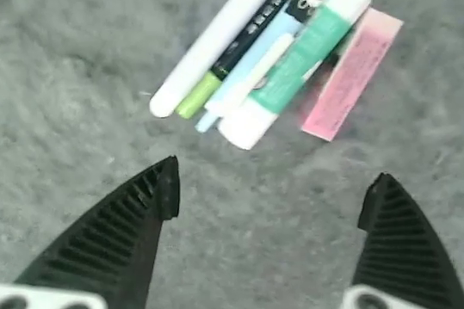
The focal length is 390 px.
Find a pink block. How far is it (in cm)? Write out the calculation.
Pixel: (337, 88)
Edges: (308, 133), (382, 12)
Apparent span = sqrt((382 - 308)^2 + (133 - 12)^2) = 142 px
Physical span: about 5.9 cm
Distance = focal length * physical span / apparent span = 390 * 5.9 / 142 = 16.2 cm
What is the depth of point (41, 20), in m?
0.173
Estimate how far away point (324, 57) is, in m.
0.171
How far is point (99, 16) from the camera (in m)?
0.172
